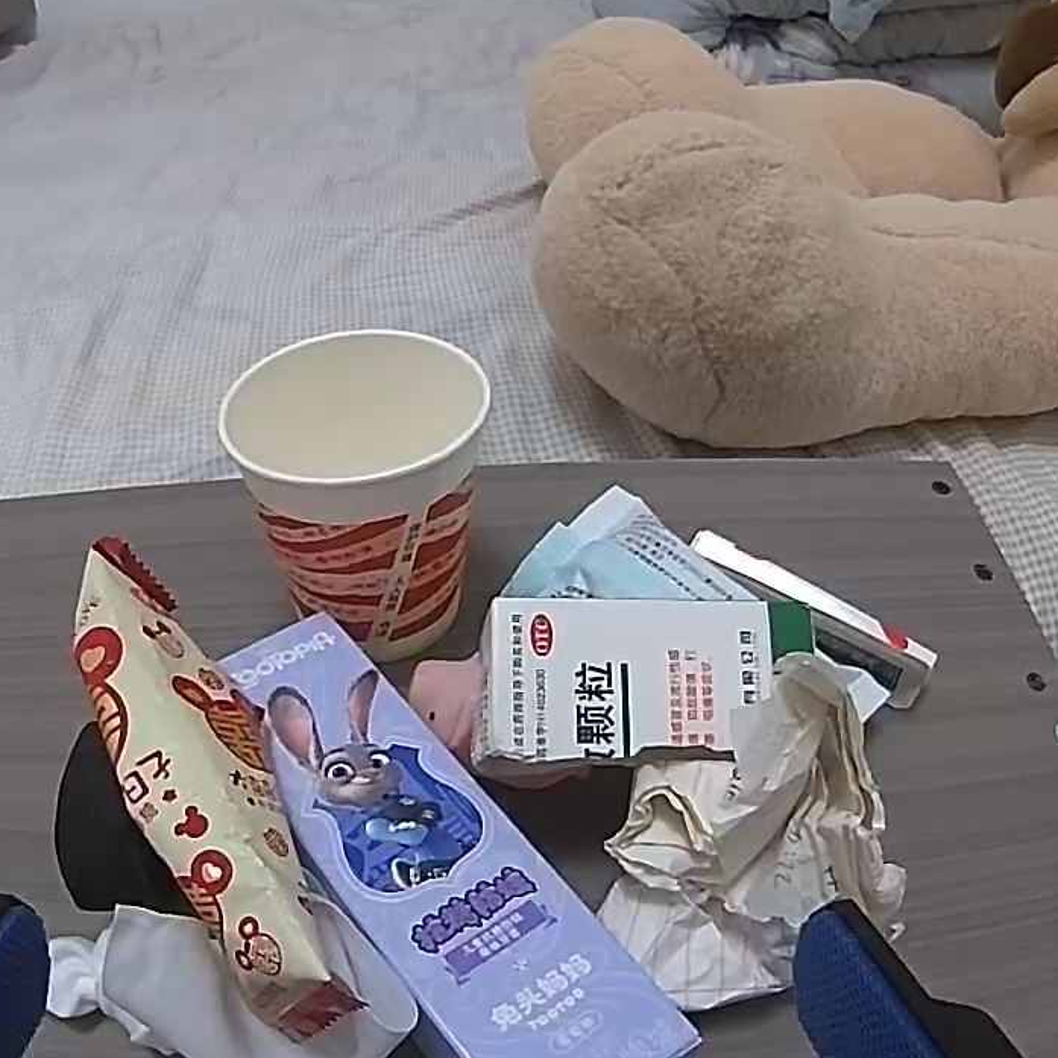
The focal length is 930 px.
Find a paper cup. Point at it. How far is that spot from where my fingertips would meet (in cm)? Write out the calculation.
Where the fingertips would meet: pixel (422, 887), depth ≈ 13.1 cm
Paper cup: pixel (349, 439), depth ≈ 26.8 cm
Ahead = object depth - fingertip depth = 26.8 - 13.1 = 13.7 cm
Right of the fingertips ≈ -2.2 cm
Down from the fingertips ≈ -9.5 cm
Straight-line distance = √(ahead² + right² + down²) = √(13.7² + (-2.2)² + (-9.5)²) = 16.8 cm
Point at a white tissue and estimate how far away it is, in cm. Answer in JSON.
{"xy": [729, 858], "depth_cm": 18.6}
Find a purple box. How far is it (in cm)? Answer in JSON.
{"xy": [544, 1029], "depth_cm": 17.8}
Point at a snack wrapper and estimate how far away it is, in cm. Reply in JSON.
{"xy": [181, 741], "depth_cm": 18.6}
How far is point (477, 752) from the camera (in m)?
0.212
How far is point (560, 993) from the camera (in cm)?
18.4
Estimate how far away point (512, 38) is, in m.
1.141
